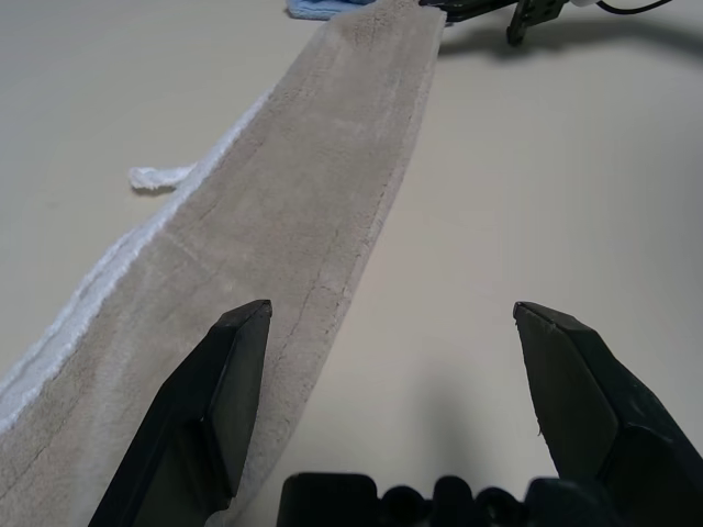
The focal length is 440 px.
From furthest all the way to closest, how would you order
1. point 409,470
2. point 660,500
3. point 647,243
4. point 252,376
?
point 647,243 > point 409,470 > point 252,376 > point 660,500

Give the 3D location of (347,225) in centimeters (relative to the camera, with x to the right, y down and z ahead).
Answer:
(-0.1, -2.3, 23.9)

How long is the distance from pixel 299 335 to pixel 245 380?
0.337 ft

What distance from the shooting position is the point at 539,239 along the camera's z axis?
23.2cm

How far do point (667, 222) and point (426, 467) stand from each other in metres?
0.19

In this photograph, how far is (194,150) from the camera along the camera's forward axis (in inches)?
11.67

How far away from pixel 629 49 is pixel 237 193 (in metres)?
0.34

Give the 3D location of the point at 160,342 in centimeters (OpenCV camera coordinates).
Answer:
(-8.5, 3.3, 19.4)

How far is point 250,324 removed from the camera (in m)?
0.10

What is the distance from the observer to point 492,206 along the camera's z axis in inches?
9.81

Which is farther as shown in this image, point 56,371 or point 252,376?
point 56,371

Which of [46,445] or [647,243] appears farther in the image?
[647,243]

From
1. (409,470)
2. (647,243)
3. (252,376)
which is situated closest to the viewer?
(252,376)

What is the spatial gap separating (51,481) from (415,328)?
0.15 m

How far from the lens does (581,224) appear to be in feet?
0.78

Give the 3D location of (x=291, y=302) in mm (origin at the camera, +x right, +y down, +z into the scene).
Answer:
(-28, 17, 207)

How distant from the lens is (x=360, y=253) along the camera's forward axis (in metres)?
0.23

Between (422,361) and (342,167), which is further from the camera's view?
(342,167)

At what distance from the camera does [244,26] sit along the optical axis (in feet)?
1.39

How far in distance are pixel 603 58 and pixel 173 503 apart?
418 mm

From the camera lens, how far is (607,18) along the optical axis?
15.41 inches

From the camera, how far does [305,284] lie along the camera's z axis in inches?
8.41

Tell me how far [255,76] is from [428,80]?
142 millimetres
